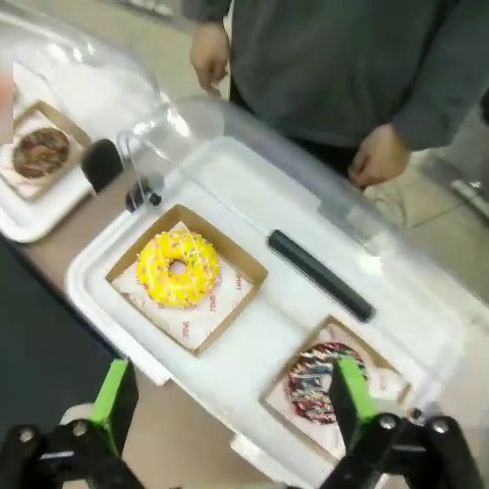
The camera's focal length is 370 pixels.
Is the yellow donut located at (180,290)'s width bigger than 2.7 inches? yep
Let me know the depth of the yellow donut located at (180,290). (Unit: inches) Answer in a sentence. The yellow donut located at (180,290) is at a depth of 15.5 inches.
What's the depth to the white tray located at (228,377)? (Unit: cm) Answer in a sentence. From the lens, the white tray located at (228,377) is about 39.7 centimeters away.
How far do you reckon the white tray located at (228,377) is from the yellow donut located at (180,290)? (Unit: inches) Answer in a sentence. distance from the white tray located at (228,377) to the yellow donut located at (180,290) is roughly 4.4 inches
